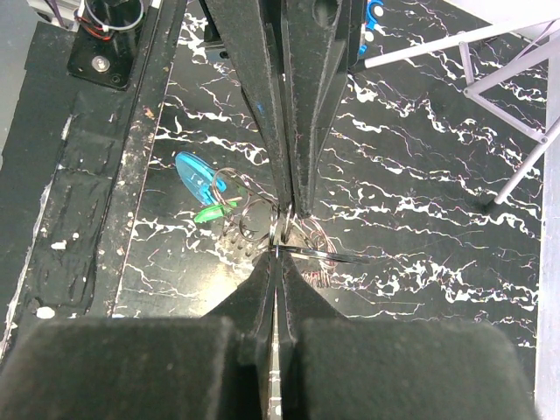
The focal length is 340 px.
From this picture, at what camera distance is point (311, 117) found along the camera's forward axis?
127 millimetres

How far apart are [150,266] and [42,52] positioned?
0.950 feet

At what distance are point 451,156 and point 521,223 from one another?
0.646 feet

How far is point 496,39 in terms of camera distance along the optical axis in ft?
2.171

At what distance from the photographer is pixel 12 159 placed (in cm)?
38.7

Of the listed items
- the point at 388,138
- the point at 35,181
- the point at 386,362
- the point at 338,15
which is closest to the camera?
the point at 386,362

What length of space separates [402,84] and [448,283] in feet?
1.121

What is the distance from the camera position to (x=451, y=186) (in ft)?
1.923

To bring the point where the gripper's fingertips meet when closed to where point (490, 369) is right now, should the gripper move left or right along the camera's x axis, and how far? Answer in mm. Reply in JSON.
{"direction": "right", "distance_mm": 20}

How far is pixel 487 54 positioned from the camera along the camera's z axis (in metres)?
0.649

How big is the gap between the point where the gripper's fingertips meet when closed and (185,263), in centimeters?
31.3

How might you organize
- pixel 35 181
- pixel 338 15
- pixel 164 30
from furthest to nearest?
pixel 164 30, pixel 35 181, pixel 338 15

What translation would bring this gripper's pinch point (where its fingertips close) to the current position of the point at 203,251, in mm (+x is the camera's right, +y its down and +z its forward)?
(-98, 29, 295)

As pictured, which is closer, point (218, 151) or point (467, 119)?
point (218, 151)

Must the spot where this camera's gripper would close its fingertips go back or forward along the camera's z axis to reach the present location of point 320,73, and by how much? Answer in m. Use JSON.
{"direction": "back", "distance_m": 0.030}

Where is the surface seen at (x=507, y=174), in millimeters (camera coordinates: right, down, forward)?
(422, -72, 632)

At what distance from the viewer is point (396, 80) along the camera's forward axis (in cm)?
57.3

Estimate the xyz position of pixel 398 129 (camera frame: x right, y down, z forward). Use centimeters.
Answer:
(19.5, -13.8, 56.3)

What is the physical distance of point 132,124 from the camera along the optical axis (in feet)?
1.442

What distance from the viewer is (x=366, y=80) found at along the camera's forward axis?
0.552 metres

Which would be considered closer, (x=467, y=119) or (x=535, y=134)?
(x=535, y=134)

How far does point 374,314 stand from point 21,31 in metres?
0.590

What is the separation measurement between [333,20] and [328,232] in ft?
1.329

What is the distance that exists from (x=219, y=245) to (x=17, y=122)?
0.902 ft

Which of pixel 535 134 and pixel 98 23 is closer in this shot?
pixel 98 23

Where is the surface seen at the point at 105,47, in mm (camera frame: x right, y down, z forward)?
(-220, -209, 428)

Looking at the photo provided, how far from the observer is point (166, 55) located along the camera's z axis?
462 mm
